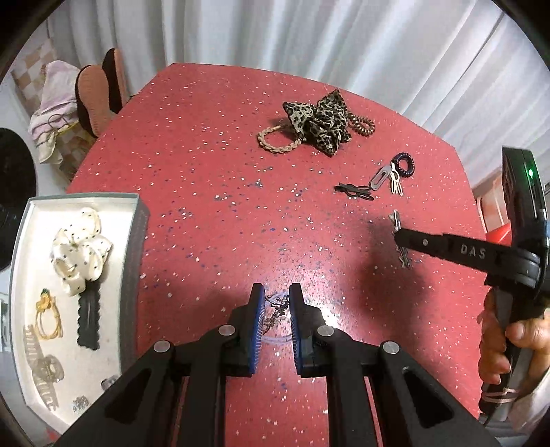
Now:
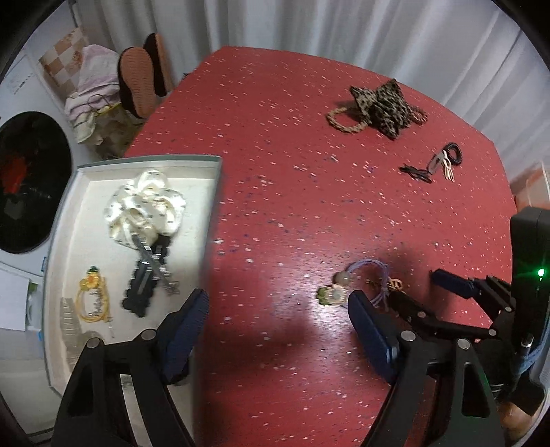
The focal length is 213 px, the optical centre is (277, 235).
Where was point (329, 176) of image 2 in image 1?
[251, 204]
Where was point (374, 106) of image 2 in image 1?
[308, 122]
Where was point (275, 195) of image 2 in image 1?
[194, 228]
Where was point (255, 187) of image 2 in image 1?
[175, 220]
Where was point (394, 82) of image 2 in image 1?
[338, 93]
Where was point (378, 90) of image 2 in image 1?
[318, 104]
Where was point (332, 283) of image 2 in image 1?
hidden
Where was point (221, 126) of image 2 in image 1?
[152, 155]
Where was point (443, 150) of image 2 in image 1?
[392, 162]
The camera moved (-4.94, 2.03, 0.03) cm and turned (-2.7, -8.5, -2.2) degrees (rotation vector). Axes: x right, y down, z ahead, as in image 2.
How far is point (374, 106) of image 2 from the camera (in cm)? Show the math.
In image 1: (308, 122)
Lens distortion: too large to triangulate
Depth by eye: about 22.8 cm
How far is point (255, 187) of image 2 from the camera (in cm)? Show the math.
In image 1: (175, 220)
Lens distortion: too large to triangulate
Depth by eye: about 20.9 cm
